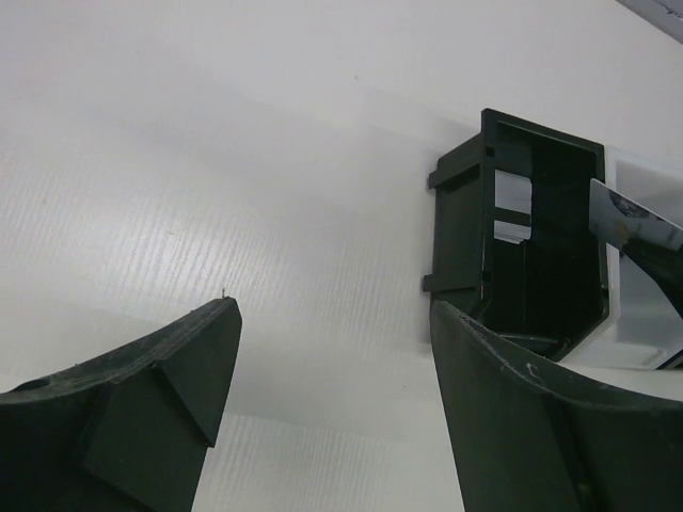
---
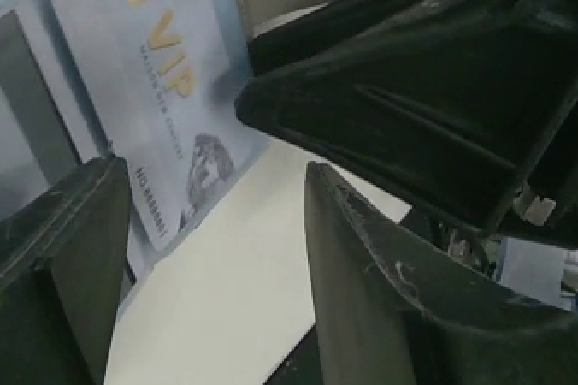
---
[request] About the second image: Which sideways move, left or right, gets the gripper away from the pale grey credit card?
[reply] Right.
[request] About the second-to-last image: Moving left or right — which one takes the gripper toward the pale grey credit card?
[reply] Right.
